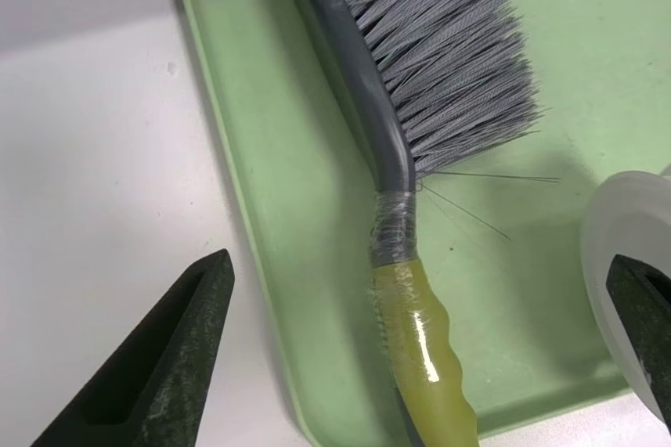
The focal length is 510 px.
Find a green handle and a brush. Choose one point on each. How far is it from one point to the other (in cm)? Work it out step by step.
Green handle: at (440, 416), depth: about 19.6 cm
Brush: at (423, 59), depth: about 19.4 cm
Difference across the image: about 13.8 cm
Depth difference = 19.6 - 19.4 = 0.2 cm
Total distance = sqrt(difference across the image^2 + depth difference^2) = sqrt(13.8^2 + 0.2^2) = 13.8 cm
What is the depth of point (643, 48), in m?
0.249
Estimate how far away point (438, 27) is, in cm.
19.3
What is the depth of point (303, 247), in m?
0.232
